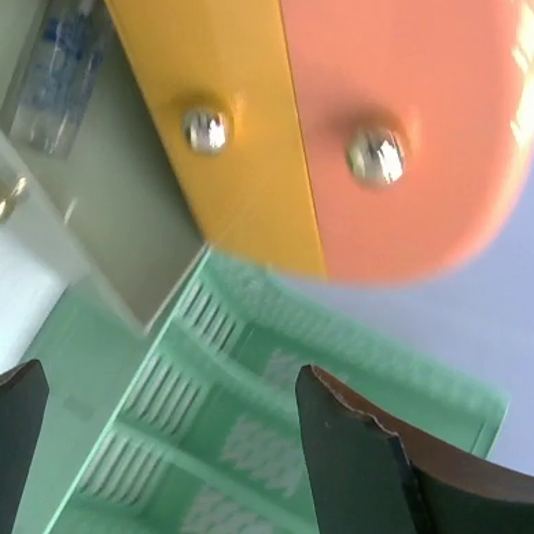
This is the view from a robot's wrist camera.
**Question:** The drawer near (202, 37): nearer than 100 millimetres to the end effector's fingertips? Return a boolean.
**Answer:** False

